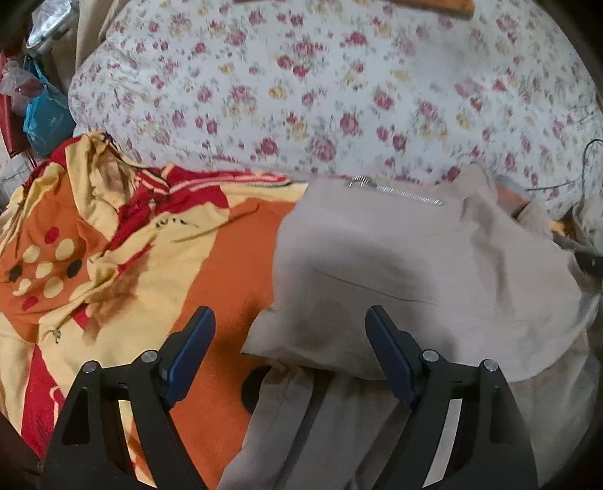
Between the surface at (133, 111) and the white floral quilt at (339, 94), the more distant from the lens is the surface at (133, 111).
